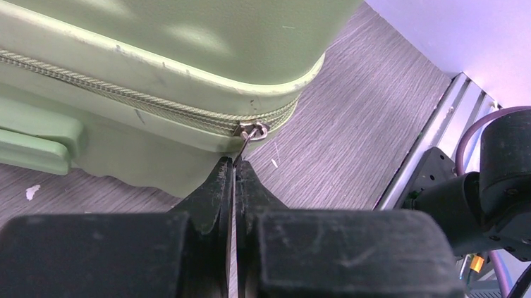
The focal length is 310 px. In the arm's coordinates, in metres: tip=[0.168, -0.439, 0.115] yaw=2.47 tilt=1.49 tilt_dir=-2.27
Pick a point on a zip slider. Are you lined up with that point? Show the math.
Zip slider: pixel (254, 130)
Going straight down, the gripper lands at: (233, 167)
Offset right in the image ≈ -0.005 m, after correcting for the viewing angle (in raw pixels, the point is right of the landing spot)
Offset up in the image ≈ -0.004 m
Image right, in the arm's axes = (cos(yaw), sin(yaw)) = (cos(2.47), sin(2.47)) = (-0.783, 0.622)
Image up, in the arm's axes = (-sin(yaw), cos(yaw)) = (-0.622, -0.783)
Move = offset right × image right + offset up × image up = -0.005 × (-0.783, 0.622) + (-0.004) × (-0.622, -0.783) = (0.006, 0.000) m
Goal = tip + move = (0.168, -0.439) + (0.006, 0.000) = (0.174, -0.439) m
Distance to move = √(0.006² + 0.000²) = 0.006 m
Lined up (within 0.02 m)? 0.006 < 0.02, so yes
